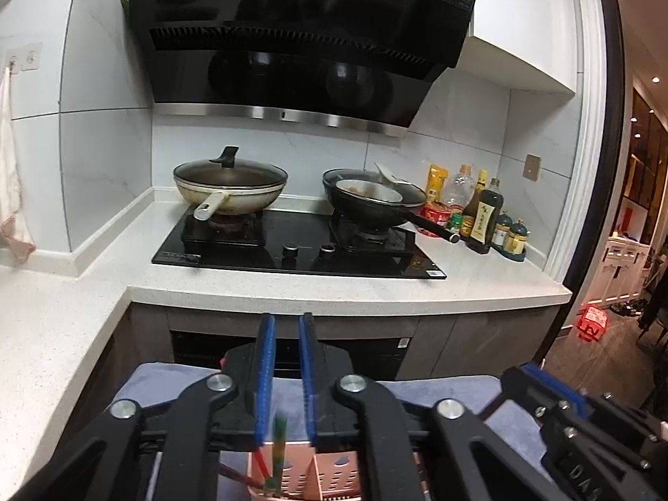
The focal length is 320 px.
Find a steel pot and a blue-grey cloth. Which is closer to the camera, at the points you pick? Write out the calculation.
Steel pot: pixel (225, 184), depth ≈ 77.0 cm
Blue-grey cloth: pixel (234, 498), depth ≈ 28.7 cm
Comparison: 28.7 < 77.0
Closer to the camera: blue-grey cloth
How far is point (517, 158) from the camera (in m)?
1.040
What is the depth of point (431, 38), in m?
0.652
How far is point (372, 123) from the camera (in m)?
1.011
